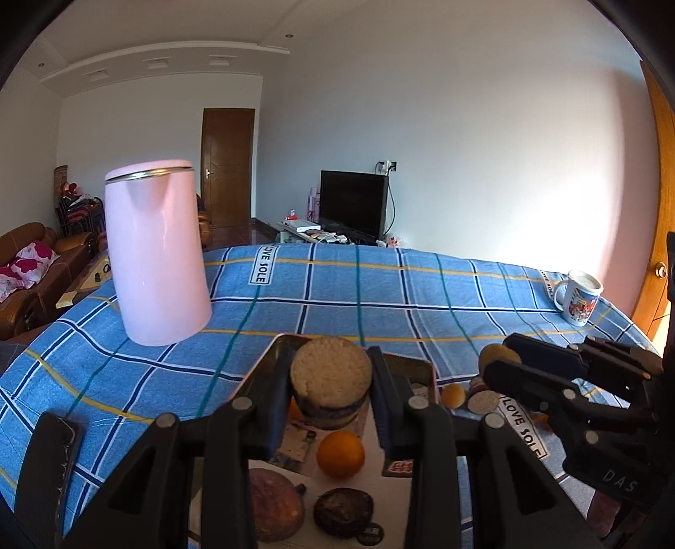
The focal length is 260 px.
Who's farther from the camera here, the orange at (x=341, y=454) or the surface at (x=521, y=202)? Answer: surface at (x=521, y=202)
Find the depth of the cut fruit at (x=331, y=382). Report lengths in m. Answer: 0.095
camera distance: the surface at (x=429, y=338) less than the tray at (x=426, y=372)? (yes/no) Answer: no
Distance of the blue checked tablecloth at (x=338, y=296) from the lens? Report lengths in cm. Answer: 39.2
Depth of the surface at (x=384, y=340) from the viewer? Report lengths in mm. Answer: 313
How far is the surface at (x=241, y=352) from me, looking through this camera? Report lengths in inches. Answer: 10.8
